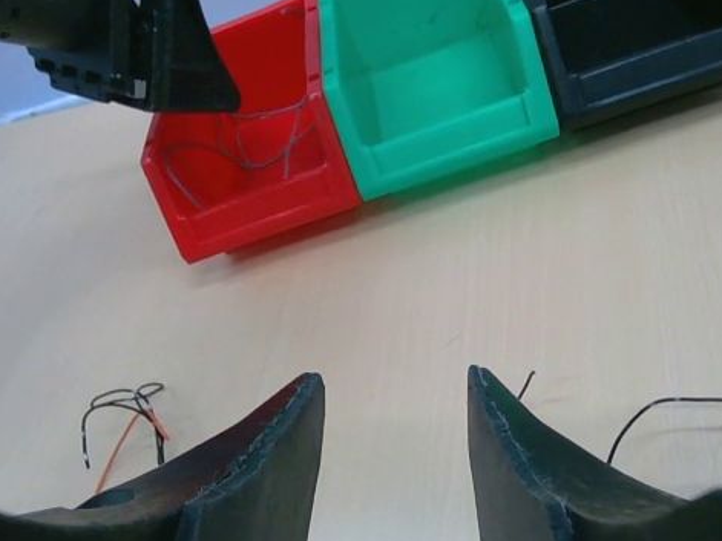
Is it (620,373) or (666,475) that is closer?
(666,475)

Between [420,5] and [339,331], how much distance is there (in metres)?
0.264

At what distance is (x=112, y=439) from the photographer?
0.356 meters

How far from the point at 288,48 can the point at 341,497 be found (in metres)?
0.337

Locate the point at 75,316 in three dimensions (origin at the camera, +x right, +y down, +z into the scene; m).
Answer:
(-0.200, 0.033, 0.442)

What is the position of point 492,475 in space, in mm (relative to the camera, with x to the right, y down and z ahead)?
(21, 32, 91)

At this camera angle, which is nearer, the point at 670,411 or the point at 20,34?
the point at 670,411

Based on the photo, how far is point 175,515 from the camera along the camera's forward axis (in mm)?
64

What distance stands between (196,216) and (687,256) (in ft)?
0.915

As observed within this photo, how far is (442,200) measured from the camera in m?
0.379

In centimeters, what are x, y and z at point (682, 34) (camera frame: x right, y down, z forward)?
(21.4, -15.7, 39.2)

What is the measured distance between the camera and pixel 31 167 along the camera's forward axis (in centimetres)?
61.6

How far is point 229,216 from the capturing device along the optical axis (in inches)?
14.97

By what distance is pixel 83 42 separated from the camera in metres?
0.324

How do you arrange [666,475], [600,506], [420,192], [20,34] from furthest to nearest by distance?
[420,192], [20,34], [666,475], [600,506]

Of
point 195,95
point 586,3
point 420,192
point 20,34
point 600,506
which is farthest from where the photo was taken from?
point 586,3

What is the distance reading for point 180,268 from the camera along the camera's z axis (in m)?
0.432

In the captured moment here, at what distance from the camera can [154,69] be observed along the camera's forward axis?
33.3 centimetres

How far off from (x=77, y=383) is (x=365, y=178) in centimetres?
22.6

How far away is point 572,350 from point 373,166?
15.6 cm

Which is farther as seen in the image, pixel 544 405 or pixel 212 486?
pixel 544 405

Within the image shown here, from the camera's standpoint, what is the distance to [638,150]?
1.131 ft

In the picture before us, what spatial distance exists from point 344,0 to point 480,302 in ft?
0.855
